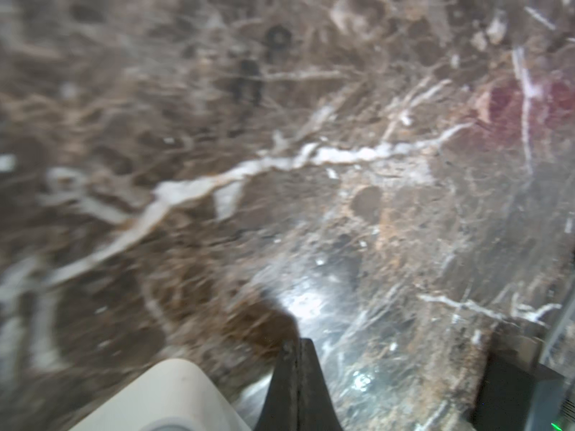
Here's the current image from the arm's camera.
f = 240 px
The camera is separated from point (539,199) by 6.0 inches.
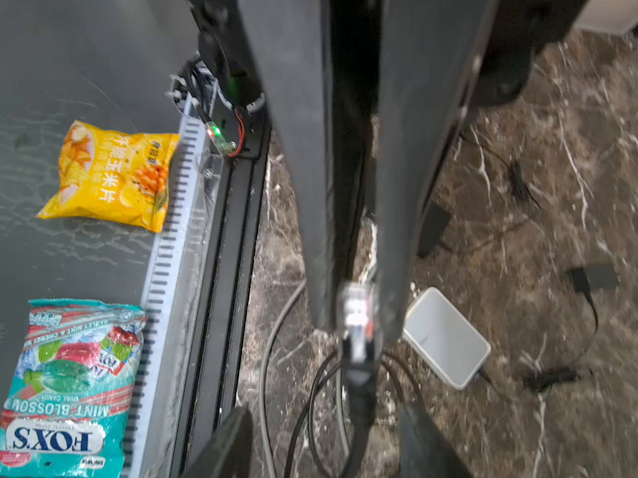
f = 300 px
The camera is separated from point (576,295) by 16.9 inches.
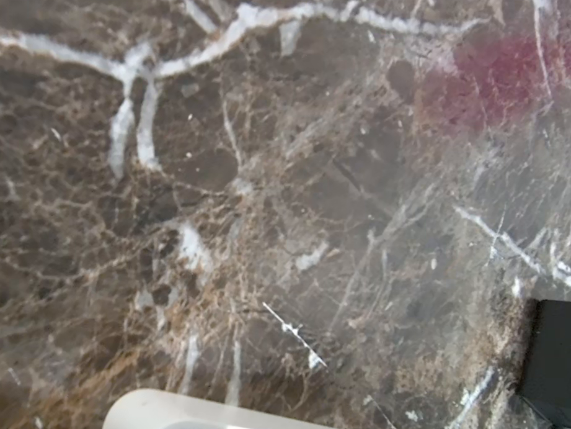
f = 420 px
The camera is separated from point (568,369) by 9.2 inches.
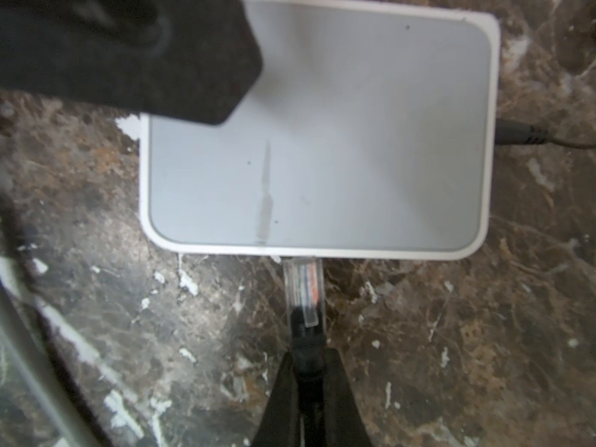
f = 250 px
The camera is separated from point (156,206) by 3.0 inches.
